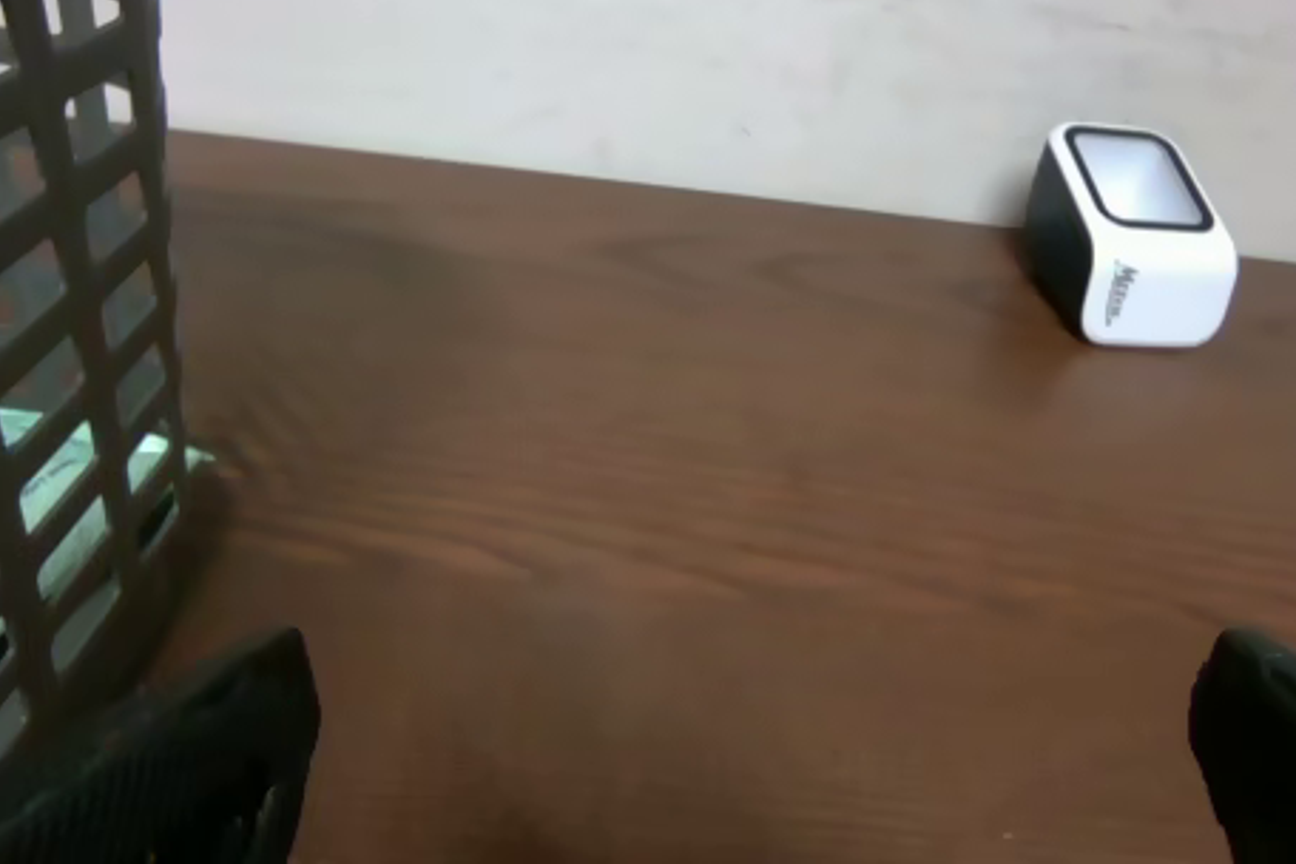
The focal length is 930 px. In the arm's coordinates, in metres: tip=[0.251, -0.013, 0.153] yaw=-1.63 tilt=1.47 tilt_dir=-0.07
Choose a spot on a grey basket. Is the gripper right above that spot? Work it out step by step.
Grey basket: at (7, 351)
Where the gripper would land: below the picture
Gap right in the picture ≈ -0.135 m
Gap up in the picture ≈ 0.082 m
Picture right, in the arm's axes = (cos(yaw), sin(yaw)) = (cos(-1.63), sin(-1.63)) = (-0.059, -0.998)
Picture up, in the arm's axes = (-sin(yaw), cos(yaw)) = (0.998, -0.059)
Move = gap right * picture right + gap up * picture up = -0.135 * (-0.059, -0.998) + 0.082 * (0.998, -0.059) = (0.090, 0.130) m
New position = tip + move = (0.251, -0.013) + (0.090, 0.130) = (0.341, 0.117) m
Distance to move = sqrt(0.090^2 + 0.130^2) = 0.158 m
Lined up (within 0.02 m)? 0.158 >= 0.02, so no
